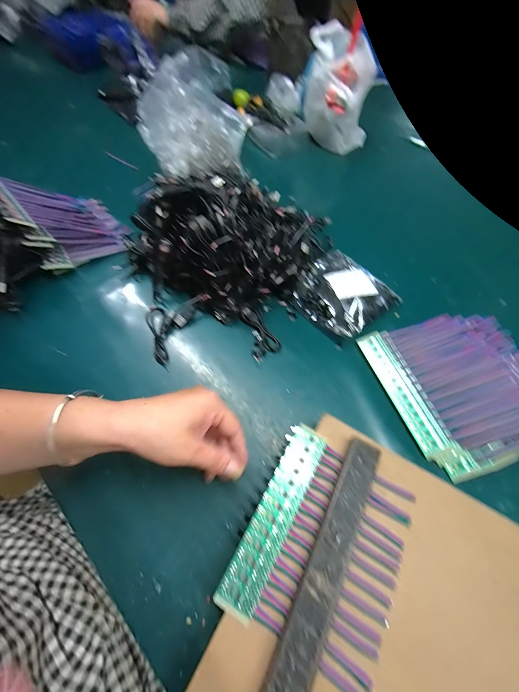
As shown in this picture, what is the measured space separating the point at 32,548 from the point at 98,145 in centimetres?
82.7

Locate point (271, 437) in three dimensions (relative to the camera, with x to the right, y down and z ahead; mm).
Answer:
(14, 110, 321)

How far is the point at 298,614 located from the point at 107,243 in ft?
1.77

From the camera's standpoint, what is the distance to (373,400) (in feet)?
1.13

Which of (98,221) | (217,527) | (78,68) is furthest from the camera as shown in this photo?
(78,68)

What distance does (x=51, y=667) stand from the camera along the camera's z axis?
18.3cm

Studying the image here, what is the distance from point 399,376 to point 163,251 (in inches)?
14.39

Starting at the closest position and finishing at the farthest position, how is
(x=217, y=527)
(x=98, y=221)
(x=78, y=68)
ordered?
(x=217, y=527) < (x=98, y=221) < (x=78, y=68)

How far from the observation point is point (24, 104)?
92.4 centimetres

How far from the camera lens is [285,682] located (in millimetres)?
187

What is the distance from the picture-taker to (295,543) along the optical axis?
24.0 centimetres

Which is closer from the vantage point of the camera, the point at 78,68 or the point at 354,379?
the point at 354,379

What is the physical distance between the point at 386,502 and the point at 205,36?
130.7 centimetres

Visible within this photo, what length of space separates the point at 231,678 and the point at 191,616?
57 millimetres

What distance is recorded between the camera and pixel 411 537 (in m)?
0.25

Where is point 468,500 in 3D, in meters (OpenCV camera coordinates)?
(0.203, 0.151, 0.261)

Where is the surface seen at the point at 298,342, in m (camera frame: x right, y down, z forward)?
(0.056, -0.004, 0.387)

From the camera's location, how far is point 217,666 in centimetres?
20.1

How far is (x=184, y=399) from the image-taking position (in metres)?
0.24

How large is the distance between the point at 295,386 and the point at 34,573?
304 millimetres

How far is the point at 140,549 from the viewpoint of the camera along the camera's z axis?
0.859 ft

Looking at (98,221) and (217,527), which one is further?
(98,221)

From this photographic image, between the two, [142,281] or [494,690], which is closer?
[494,690]
